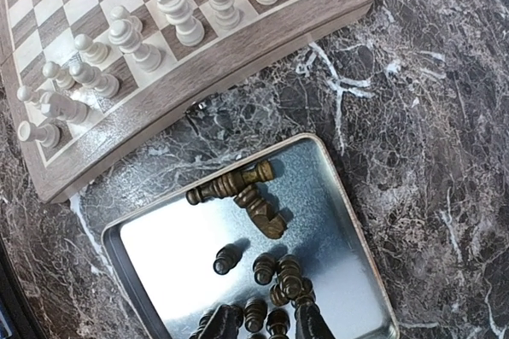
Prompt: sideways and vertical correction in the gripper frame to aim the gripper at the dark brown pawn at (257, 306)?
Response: 0.6cm left, 7.6cm down

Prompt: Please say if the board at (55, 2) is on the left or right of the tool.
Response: left

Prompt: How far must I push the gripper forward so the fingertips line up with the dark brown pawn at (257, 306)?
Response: about 6.3cm

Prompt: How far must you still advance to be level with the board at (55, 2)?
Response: about 16.1cm

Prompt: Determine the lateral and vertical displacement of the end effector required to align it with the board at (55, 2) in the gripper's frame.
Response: 18.2cm left, 14.0cm up

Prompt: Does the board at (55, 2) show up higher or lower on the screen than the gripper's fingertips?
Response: higher

